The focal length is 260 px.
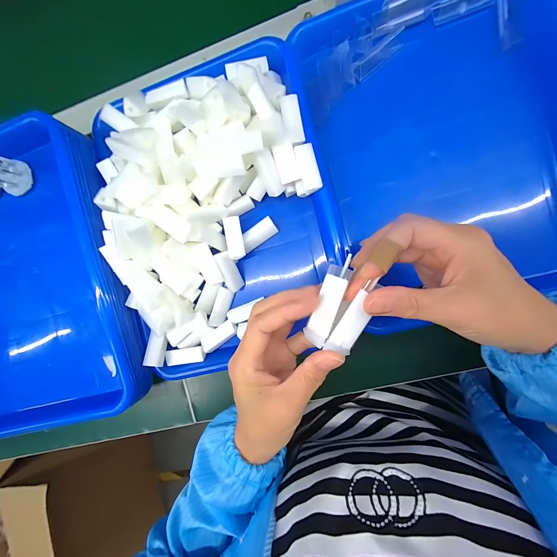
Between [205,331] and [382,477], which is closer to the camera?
[382,477]

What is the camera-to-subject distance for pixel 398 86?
0.277 metres

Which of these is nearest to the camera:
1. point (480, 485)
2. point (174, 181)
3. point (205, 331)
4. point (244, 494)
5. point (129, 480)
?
point (480, 485)

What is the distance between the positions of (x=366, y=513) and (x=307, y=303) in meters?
0.147

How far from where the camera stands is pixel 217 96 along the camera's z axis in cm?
23.0

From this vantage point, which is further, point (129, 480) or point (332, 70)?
point (129, 480)

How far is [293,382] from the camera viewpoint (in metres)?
0.198

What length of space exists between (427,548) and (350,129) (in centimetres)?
34.2

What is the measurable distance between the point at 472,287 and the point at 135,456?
4.341 feet

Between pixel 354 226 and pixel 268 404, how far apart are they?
0.658 feet

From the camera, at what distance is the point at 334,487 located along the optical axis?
19.4 cm

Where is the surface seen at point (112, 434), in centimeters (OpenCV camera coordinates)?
(-22.5, 21.2, 35.4)

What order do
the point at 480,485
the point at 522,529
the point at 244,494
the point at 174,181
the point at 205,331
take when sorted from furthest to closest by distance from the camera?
the point at 205,331 > the point at 174,181 > the point at 244,494 > the point at 480,485 > the point at 522,529

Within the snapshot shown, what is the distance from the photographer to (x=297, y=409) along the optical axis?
7.72 inches

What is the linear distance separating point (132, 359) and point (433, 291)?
0.297m

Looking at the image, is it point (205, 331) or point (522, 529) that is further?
point (205, 331)

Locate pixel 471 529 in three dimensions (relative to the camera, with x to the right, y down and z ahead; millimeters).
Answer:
(116, 151, 156)

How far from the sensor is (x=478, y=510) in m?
0.164

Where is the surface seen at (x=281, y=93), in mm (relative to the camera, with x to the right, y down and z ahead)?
(3, -186, 262)

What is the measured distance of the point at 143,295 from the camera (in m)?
0.266

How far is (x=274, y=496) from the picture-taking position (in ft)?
0.700

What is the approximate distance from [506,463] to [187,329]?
30.8 cm

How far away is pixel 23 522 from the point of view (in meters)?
0.620
